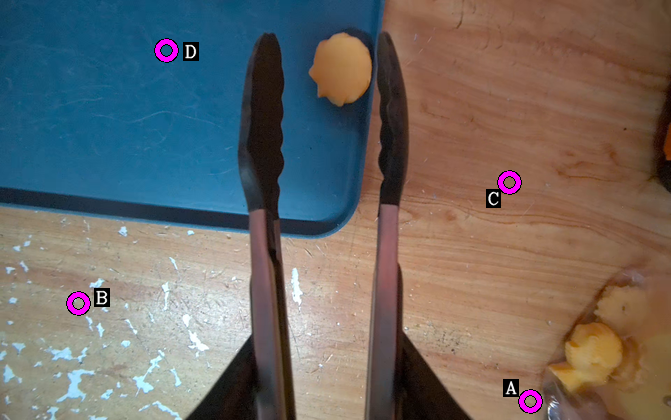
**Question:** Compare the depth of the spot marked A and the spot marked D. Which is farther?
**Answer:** the spot marked A

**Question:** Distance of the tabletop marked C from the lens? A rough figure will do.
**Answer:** roughly 8 inches

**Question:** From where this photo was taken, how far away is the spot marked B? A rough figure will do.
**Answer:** roughly 7 inches

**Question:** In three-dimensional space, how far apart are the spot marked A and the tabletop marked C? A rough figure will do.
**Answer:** roughly 7 inches

